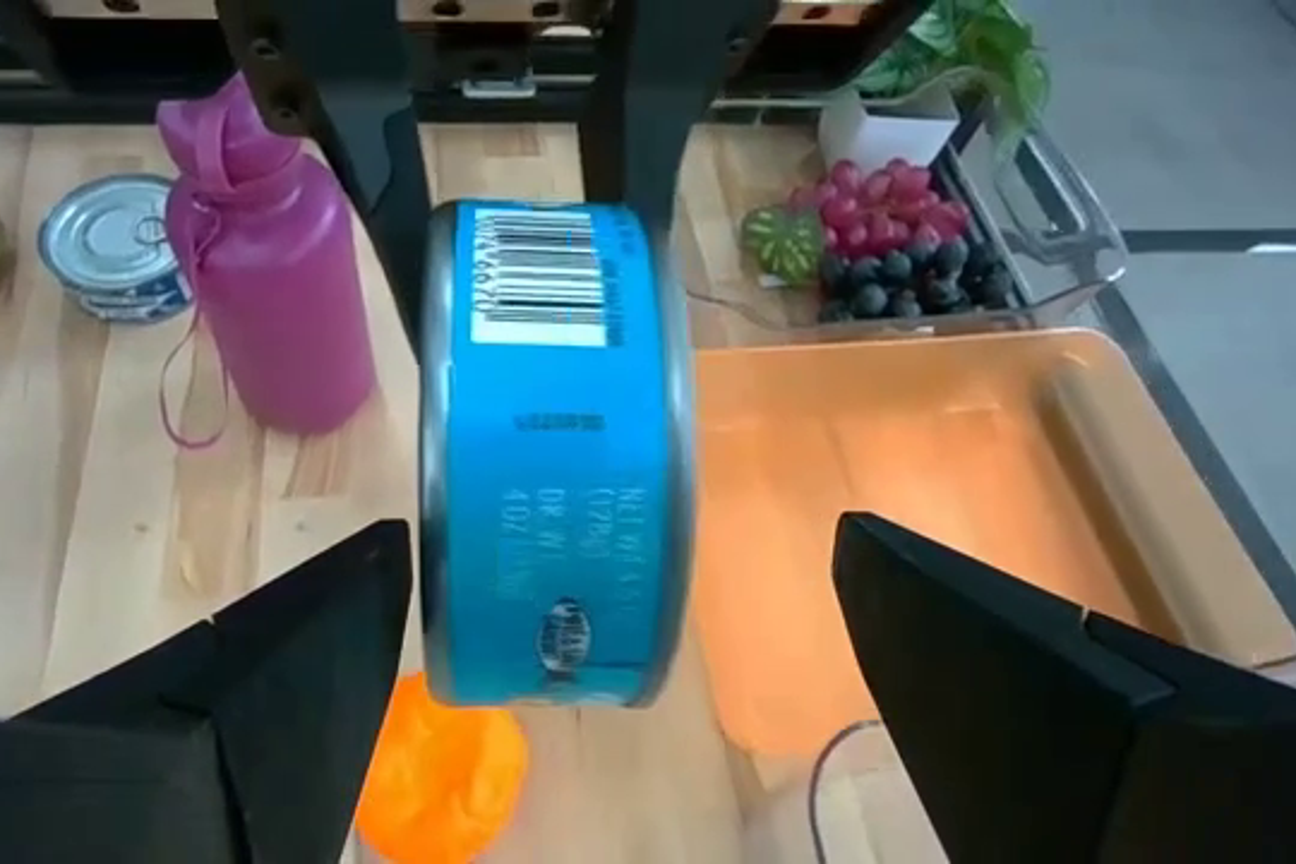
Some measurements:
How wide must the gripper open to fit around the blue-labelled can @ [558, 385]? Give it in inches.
1.3 inches
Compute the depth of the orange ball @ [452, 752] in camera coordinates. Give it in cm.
28.9 centimeters
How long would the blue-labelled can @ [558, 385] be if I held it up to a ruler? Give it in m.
0.070 meters
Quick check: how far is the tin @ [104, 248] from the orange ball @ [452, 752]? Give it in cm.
32.6 centimeters
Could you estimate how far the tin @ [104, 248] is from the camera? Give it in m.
0.418 meters
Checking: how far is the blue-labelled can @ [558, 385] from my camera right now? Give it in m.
0.095 meters
